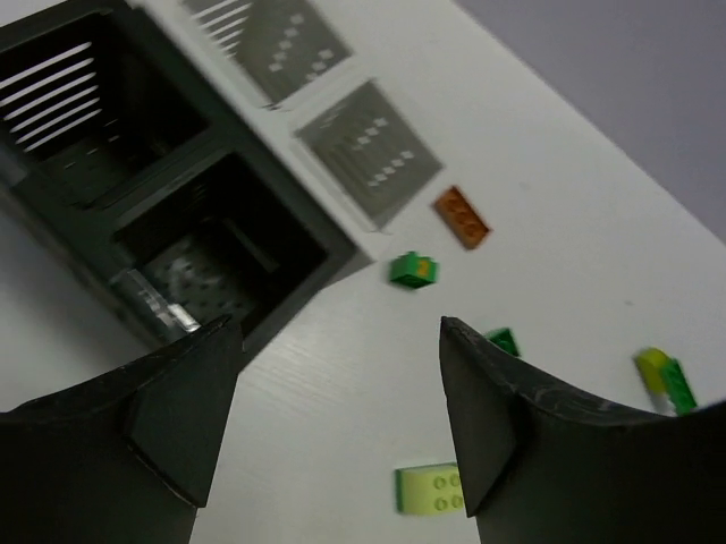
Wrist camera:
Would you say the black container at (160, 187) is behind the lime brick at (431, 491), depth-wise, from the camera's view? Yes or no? no
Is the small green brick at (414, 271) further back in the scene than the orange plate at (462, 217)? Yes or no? no
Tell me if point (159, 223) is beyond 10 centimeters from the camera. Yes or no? yes
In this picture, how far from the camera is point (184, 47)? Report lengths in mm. 233
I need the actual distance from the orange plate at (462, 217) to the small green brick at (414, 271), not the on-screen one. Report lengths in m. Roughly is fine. 0.11
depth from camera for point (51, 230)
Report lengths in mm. 191
